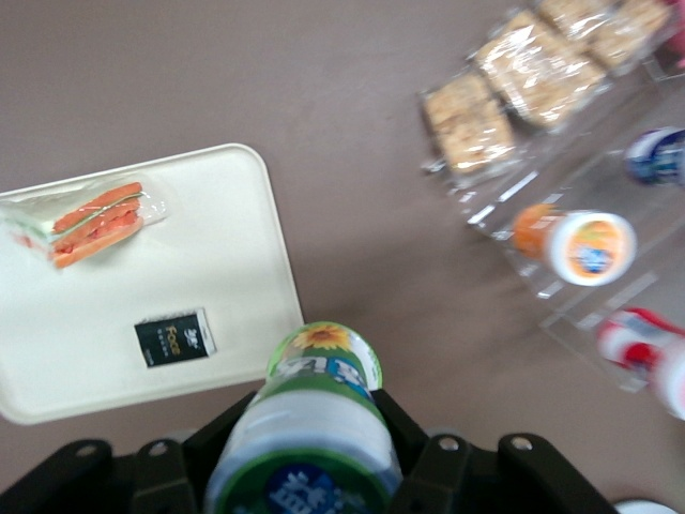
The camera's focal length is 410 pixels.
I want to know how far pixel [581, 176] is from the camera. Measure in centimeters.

45.0 cm

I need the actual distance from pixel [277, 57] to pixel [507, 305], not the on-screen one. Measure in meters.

0.374 m

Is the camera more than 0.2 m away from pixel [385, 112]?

yes

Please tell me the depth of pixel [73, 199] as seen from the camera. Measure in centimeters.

41.5 cm

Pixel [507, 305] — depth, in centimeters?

48.2 cm

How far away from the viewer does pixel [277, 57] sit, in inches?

16.7 in

